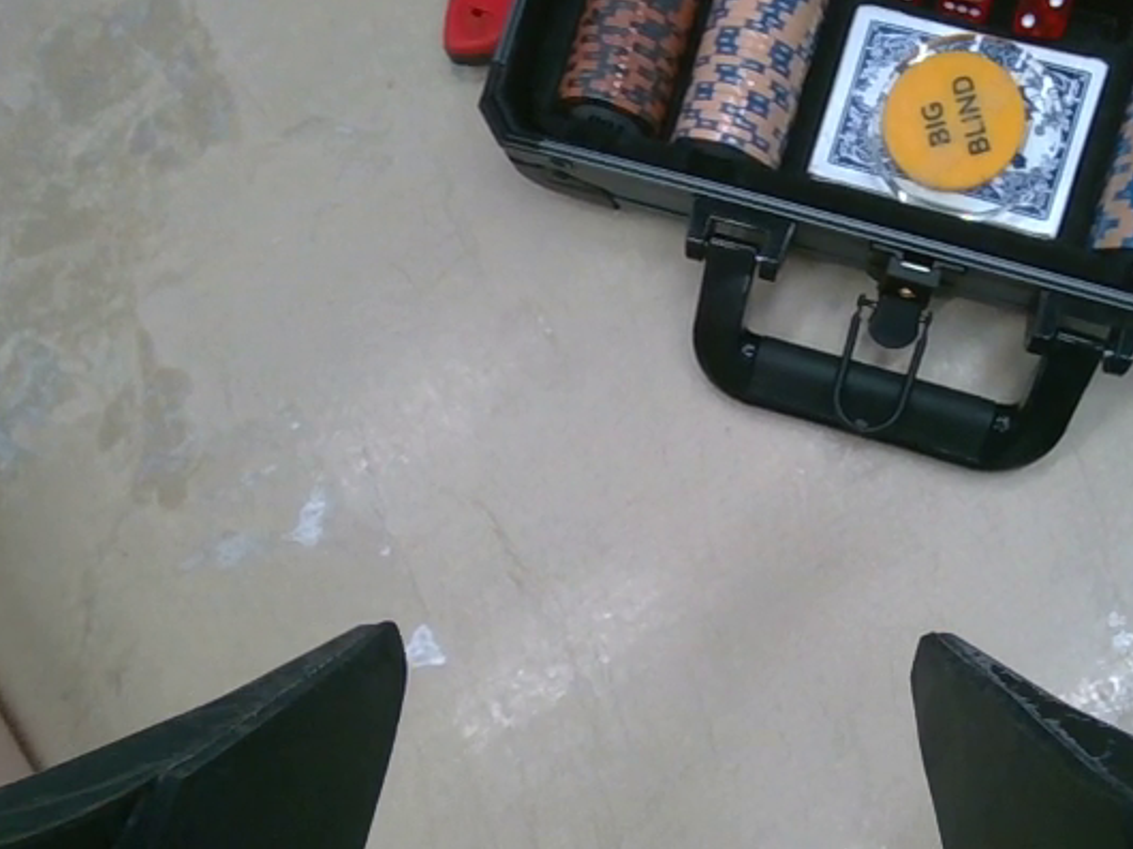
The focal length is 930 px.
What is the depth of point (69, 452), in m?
0.387
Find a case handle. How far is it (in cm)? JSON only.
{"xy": [781, 377], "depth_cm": 33.8}
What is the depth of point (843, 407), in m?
0.336
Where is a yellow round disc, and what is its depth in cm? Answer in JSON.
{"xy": [952, 120], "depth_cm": 32.1}
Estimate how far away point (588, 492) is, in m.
0.364
